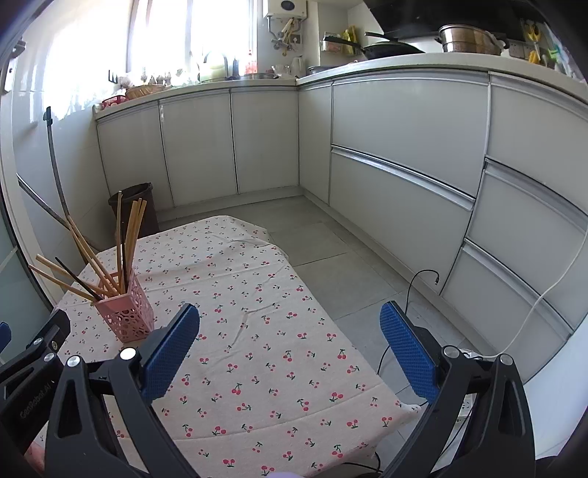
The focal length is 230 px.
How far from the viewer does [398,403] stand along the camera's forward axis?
0.687 feet

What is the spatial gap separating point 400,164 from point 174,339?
29.13 inches

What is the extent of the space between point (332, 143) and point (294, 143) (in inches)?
15.41

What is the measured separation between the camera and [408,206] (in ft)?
2.134

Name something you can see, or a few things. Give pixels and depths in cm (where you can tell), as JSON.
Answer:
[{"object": "holder", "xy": [127, 313], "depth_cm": 26.5}, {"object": "cable", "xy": [408, 295]}]

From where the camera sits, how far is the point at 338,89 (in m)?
0.792

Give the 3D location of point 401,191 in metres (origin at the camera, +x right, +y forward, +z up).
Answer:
(0.362, 0.659, 0.167)

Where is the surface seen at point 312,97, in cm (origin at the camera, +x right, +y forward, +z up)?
(11.6, 100.0, 75.8)

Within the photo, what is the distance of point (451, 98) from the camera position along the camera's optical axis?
0.373 meters

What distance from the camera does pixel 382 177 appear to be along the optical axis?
28.80 inches

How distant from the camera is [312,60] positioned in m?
1.296

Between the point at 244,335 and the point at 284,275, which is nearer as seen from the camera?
the point at 244,335

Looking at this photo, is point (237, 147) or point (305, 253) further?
point (237, 147)

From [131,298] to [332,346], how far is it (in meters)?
0.299

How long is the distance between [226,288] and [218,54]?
5.316ft

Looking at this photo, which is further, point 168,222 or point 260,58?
point 260,58

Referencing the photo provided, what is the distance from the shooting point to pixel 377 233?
839mm

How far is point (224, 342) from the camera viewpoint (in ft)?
1.007
